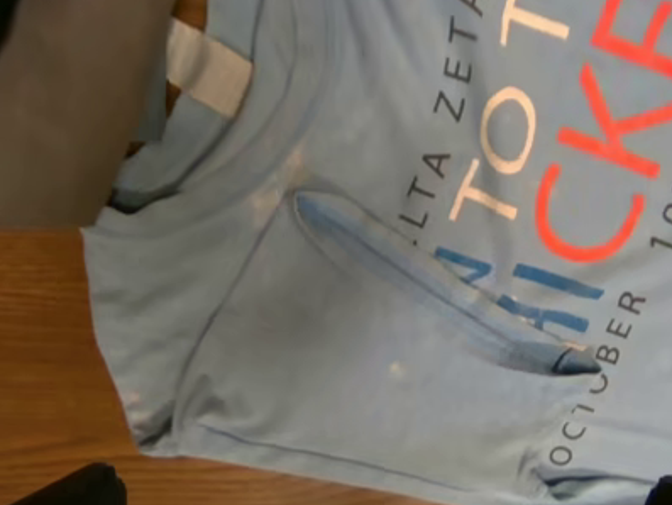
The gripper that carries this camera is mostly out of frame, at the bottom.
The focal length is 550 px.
Input: how far in front of the tool tip is the pale blue fabric @ (342, 336), along the approach
Output: About 0.197 m.
Input: Is the pale blue fabric @ (342, 336) on the left or right of the gripper as seen in the photo?
Output: left
